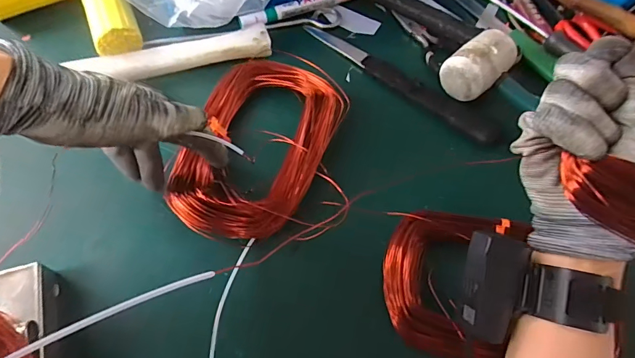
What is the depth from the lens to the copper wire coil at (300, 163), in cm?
36.1
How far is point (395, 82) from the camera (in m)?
0.414
